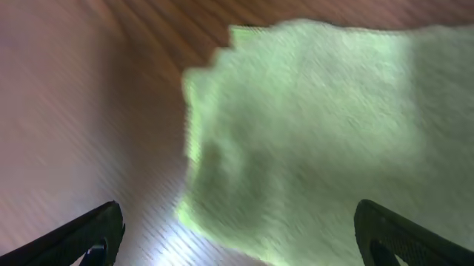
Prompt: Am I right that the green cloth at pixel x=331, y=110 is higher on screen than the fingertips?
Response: Yes.

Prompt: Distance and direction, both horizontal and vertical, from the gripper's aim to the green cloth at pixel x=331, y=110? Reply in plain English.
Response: 5.7 centimeters to the right and 2.3 centimeters up in the tool frame.

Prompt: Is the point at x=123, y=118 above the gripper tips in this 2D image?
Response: Yes.

